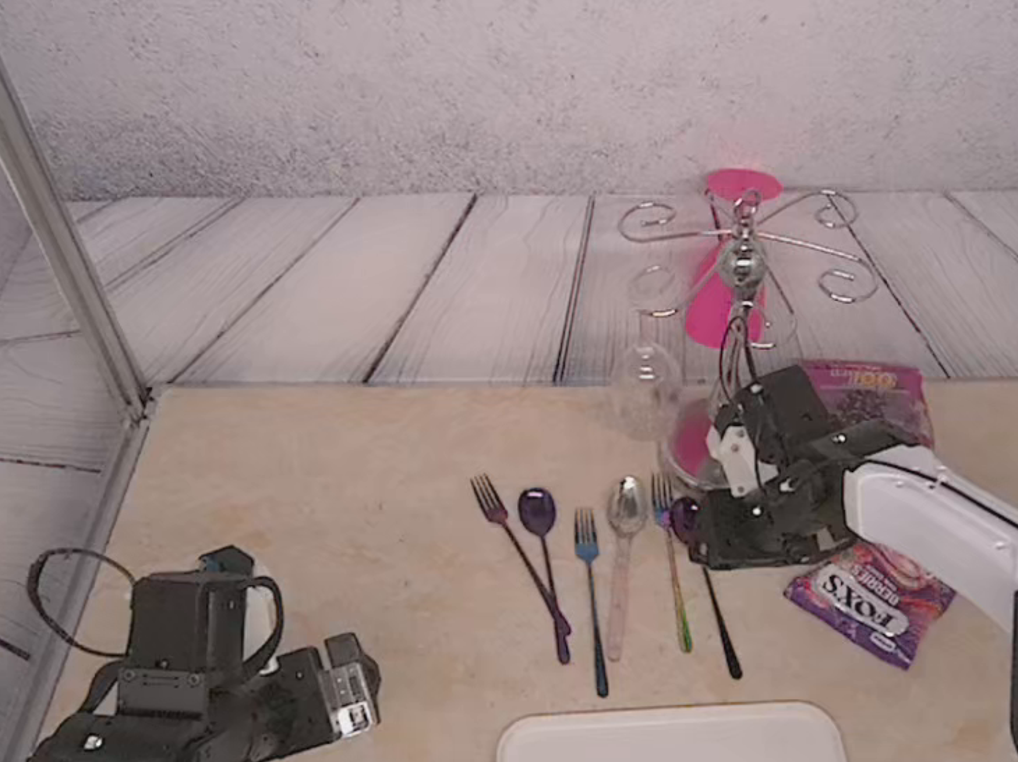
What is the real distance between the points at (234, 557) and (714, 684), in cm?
47.1
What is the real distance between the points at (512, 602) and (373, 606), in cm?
13.9
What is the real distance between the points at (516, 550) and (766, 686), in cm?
28.5
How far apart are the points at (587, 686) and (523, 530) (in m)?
0.192
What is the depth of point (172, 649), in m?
0.588
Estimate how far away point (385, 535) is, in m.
1.110
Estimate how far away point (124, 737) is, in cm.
53.9
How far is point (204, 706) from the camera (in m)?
0.586
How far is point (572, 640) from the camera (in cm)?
102.1
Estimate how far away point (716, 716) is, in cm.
95.9
